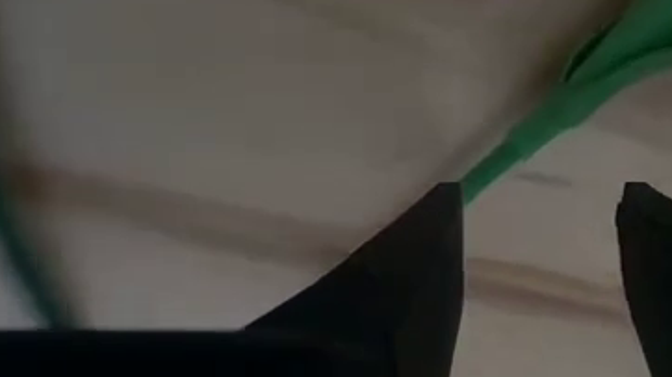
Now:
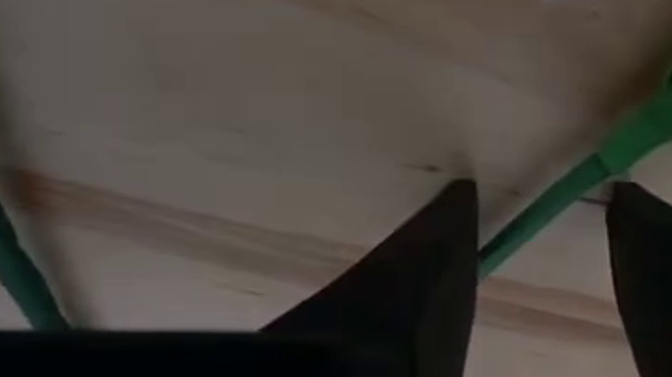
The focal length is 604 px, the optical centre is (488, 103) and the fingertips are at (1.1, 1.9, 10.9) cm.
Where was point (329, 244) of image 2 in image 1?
[308, 225]
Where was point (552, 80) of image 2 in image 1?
[488, 67]
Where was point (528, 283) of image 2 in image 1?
[503, 261]
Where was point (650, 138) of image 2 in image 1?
[550, 128]
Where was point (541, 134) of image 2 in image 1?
[479, 114]
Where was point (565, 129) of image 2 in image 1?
[495, 111]
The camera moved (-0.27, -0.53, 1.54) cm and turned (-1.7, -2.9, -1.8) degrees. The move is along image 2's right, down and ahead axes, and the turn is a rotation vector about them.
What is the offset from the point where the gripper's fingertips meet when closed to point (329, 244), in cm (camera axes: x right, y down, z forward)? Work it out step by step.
Match in image 1: (308, 225)
Lens distortion: small
With the camera's turn undone = (308, 225) rotated by (1.7, 2.9, 1.8) degrees = (338, 200)
Parallax in y = 200 - 244 = -44 px
Pixels from centre = 200 - 103 = 97 px
Depth = (focal length · move down - pixels from centre · move ahead) / parallax = (604 · (-0.53) - 97 · 1.54) / (-44) = (-320.12 - 149.38) / (-44) = -469.5 / (-44) = 10.7 cm
Right of the camera = (x - centre x) · depth / focal length = (329 - 488) · 10.7 / 604 = -2.8 cm
Down from the camera = (y - centre y) · depth / focal length = (244 - 103) · 10.7 / 604 = 2.5 cm
From the fingertips = (right, down, depth) - fingertips = (-2.8, 2.5, 10.7) - (1.1, 1.9, 10.9) = (-3.9, 0.6, -0.2) cm
Between the fingers? maybe
